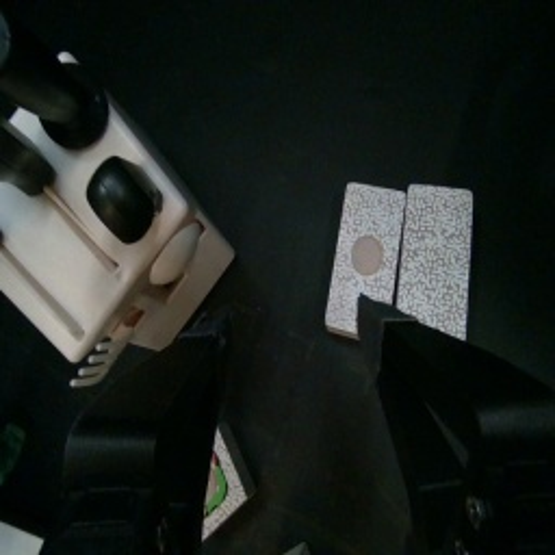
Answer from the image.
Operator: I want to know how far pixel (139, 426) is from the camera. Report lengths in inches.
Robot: Roughly 2.8 in from the viewpoint.
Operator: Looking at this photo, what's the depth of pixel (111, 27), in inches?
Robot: Estimated at 12.7 in.
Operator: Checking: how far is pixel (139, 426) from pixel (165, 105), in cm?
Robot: Just about 26.3 cm.
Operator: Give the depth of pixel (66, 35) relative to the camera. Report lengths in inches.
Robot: Maybe 13.2 in.
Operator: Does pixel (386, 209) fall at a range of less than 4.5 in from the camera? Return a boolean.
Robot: false
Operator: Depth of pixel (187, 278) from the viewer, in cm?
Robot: I'd say 21.1 cm.
